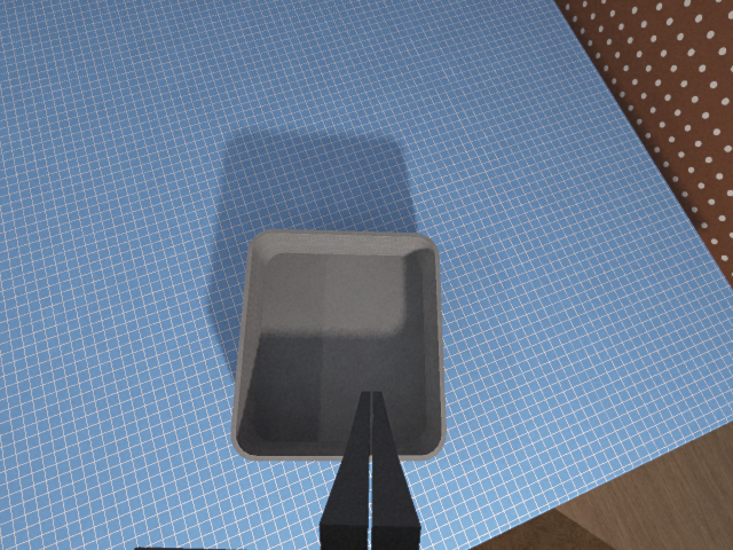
Lining the jaws up with the spot at pixel (x=20, y=469) requires a translation of 25 cm left and 13 cm down.
Lining the jaws up with the spot at pixel (x=385, y=100) requires a translation of 1 cm right and 13 cm up.
From the end effector fingertips to the bin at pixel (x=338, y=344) it is 16 cm.
Looking down the gripper's axis, the fingertips are behind the spot at pixel (x=562, y=311) by 17 cm.
